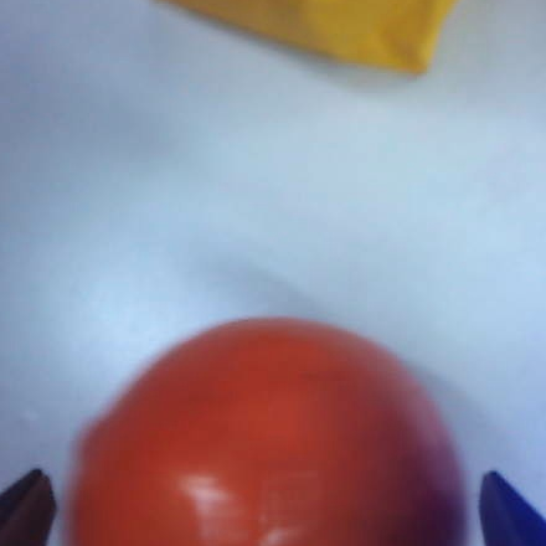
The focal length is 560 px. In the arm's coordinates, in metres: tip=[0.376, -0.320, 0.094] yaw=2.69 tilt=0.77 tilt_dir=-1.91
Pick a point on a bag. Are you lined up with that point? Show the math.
Bag: at (364, 9)
Spot straight below the gripper: (263, 479)
Offset right in the image ~ 0.017 m
Offset up in the image ~ 0.112 m
Image right, in the arm's axes = (cos(yaw), sin(yaw)) = (cos(2.69), sin(2.69)) = (-0.900, 0.436)
Image up, in the arm's axes = (-sin(yaw), cos(yaw)) = (-0.436, -0.900)
Move = offset right * image right + offset up * image up = 0.017 * (-0.900, 0.436) + 0.112 * (-0.436, -0.900) = (-0.064, -0.093) m
New position = tip + move = (0.376, -0.320) + (-0.064, -0.093) = (0.312, -0.413) m
Length of the move = sqrt((-0.064)**2 + (-0.093)**2) = 0.113 m
Lined up (within 0.02 m)? 0.113 >= 0.02, so no
